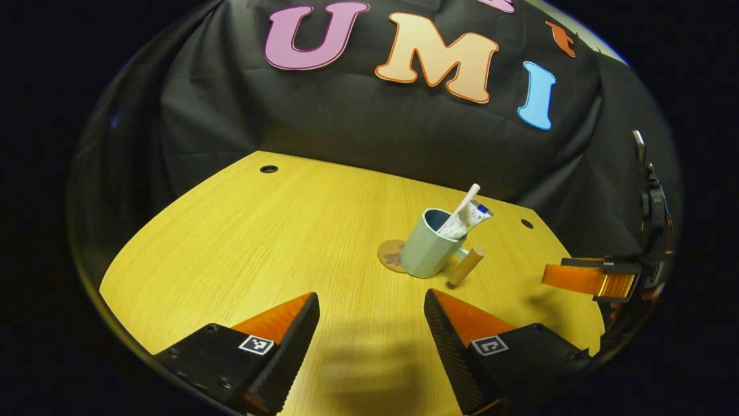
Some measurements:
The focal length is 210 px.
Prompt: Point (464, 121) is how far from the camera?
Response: Approximately 0.514 m.

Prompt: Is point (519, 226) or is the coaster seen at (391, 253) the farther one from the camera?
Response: Point (519, 226) lies farther out.

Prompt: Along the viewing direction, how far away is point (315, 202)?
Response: I'd say 0.444 m.

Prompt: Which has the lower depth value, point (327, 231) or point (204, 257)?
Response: Point (204, 257), I think.

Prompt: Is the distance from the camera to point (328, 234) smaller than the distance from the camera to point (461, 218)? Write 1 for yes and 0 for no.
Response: 0

